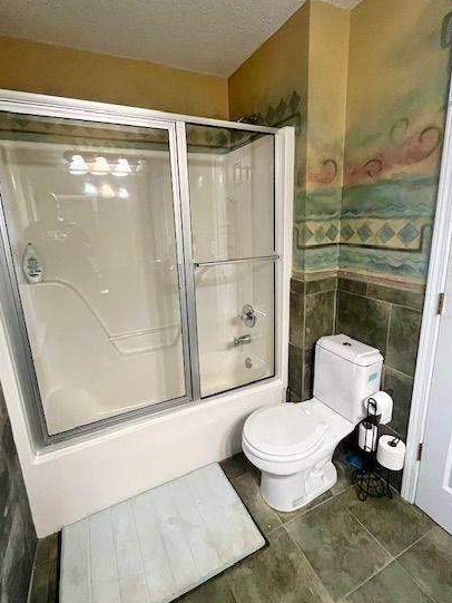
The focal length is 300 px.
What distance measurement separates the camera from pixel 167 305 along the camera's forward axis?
2136 millimetres

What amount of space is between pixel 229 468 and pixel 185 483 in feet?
0.87

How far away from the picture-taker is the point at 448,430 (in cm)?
133

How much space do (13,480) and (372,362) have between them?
1.67 metres

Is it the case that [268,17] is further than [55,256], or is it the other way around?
[55,256]

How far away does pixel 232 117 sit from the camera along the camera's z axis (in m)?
2.10

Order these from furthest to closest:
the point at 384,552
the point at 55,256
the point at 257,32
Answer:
the point at 55,256
the point at 257,32
the point at 384,552

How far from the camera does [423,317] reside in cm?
133

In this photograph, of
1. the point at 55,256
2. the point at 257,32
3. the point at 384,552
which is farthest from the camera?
the point at 55,256

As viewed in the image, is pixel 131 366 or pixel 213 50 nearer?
pixel 213 50

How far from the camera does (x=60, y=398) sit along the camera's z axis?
1712 millimetres

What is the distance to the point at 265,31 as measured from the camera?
1.56m

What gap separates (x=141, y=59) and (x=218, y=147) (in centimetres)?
69

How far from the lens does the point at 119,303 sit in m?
2.15

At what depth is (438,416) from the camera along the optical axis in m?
1.36

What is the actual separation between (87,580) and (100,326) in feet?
4.37

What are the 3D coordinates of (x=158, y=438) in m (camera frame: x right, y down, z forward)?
(-0.36, 0.72, 1.60)

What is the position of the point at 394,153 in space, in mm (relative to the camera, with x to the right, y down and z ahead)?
(770, -678, 1344)

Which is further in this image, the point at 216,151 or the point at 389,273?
the point at 216,151

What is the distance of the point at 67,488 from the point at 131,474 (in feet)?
0.98

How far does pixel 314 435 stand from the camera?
1.46 m

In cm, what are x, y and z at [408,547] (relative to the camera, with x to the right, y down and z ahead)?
(78, 106, 133)

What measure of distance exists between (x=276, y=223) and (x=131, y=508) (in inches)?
66.9
